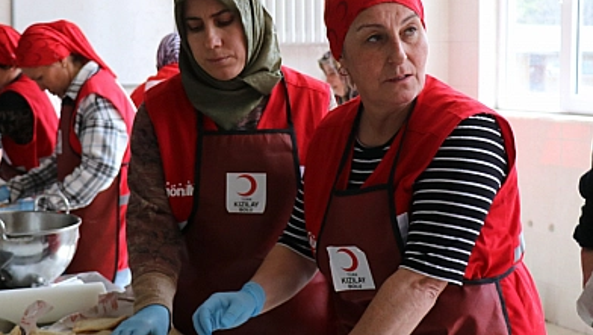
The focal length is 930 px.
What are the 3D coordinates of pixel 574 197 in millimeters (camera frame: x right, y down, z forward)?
(1582, 171, 5489)

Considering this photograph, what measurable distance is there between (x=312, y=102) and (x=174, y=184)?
0.38 meters

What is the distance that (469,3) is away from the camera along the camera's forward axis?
6.46 m

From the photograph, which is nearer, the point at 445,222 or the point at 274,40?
the point at 445,222

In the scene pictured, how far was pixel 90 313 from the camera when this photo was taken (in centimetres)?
202

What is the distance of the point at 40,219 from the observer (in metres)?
2.50

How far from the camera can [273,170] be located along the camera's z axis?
2.13m

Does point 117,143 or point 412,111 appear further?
point 117,143

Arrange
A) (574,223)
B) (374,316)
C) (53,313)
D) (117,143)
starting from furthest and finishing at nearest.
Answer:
1. (574,223)
2. (117,143)
3. (53,313)
4. (374,316)

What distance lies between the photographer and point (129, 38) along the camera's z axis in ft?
19.2

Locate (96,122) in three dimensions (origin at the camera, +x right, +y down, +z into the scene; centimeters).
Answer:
(-71, -16, 326)

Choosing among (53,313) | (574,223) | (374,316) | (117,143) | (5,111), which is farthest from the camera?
(574,223)

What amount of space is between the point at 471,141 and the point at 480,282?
0.86 feet

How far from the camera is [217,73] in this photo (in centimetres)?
210

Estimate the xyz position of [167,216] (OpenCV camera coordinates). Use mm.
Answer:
(-301, 113, 2154)

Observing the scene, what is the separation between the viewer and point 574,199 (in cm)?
549

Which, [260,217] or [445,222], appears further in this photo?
[260,217]

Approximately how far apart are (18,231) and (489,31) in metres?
4.60

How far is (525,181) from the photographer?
231 inches

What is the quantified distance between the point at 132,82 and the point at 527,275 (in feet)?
14.2

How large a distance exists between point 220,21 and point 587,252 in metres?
0.93

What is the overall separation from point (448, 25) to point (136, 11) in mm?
2230

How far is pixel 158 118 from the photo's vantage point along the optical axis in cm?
216
